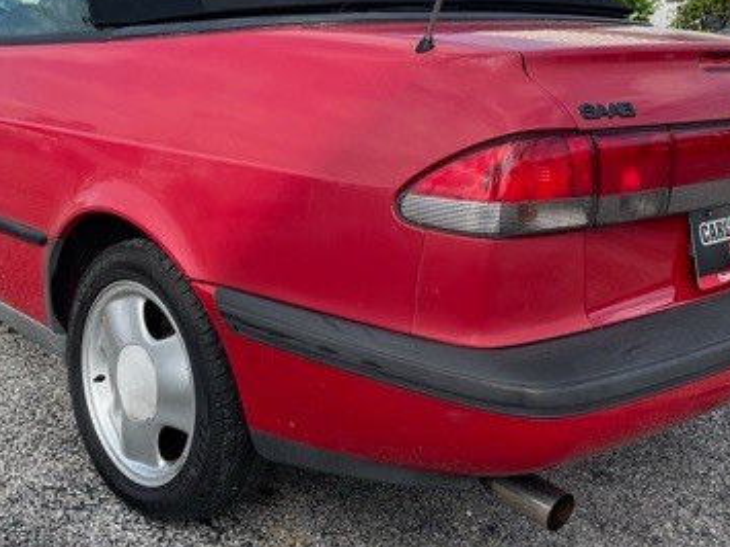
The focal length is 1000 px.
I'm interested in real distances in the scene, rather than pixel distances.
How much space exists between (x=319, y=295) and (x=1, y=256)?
126cm

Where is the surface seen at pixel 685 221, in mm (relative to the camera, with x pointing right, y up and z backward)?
(647, 107, -2047)

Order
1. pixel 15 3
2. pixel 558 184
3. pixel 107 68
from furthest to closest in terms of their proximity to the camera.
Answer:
1. pixel 15 3
2. pixel 107 68
3. pixel 558 184

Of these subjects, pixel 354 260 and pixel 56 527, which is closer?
pixel 354 260

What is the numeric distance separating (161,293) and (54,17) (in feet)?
3.16

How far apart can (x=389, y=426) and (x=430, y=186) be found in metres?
0.45

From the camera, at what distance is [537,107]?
5.82 ft

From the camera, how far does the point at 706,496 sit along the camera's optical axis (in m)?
2.69

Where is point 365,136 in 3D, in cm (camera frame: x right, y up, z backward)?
(0, 25, -183)

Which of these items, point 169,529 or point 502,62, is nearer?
point 502,62

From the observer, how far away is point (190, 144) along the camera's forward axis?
209 centimetres

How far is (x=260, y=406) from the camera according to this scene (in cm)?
206

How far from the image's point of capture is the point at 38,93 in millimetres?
2509

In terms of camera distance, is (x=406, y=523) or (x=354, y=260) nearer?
(x=354, y=260)

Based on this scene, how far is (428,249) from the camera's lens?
1.76 metres

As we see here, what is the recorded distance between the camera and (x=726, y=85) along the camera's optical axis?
2131mm

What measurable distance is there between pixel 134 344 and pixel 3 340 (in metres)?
1.41

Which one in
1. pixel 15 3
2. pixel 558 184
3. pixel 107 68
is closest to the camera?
pixel 558 184

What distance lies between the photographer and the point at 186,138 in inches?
82.9

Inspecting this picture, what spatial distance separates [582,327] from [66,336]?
55.2 inches

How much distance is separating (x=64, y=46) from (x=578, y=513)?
1.77 m

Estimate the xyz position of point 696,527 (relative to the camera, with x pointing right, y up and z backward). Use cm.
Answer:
(82, -63, -252)

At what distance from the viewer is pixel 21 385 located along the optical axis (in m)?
3.17
